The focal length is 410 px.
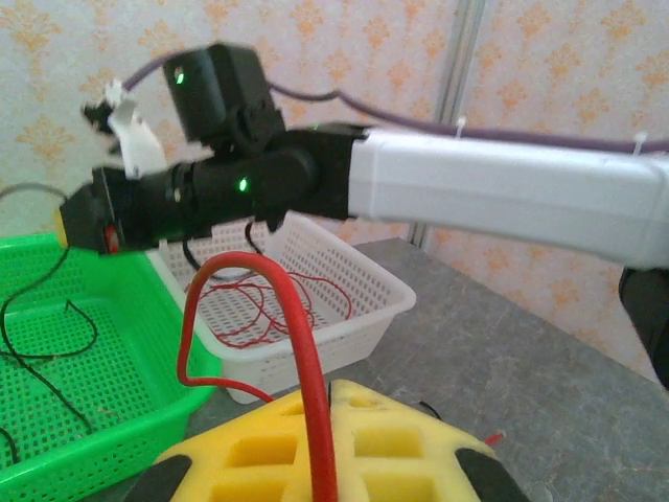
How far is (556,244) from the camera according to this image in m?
0.230

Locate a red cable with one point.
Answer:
[299,314]

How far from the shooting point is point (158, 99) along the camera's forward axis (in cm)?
55.7

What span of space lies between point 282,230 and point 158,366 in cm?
33.1

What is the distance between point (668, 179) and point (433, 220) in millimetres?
116

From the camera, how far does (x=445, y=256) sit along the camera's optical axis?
0.935 m

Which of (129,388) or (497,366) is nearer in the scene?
(129,388)

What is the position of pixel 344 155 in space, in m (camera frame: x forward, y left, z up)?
(0.253, -0.009, 0.059)

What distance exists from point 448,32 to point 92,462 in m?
0.867

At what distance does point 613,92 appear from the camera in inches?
24.75

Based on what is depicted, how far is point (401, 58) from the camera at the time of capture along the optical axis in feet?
2.486

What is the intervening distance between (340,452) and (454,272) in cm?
80.5

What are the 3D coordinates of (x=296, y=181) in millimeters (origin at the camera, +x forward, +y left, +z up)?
(259, 21, 44)

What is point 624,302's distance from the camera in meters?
0.262

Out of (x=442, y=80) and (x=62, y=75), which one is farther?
(x=442, y=80)

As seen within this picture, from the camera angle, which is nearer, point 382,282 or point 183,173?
point 183,173

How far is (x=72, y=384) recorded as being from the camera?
43.5 cm

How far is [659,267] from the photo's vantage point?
0.212 meters
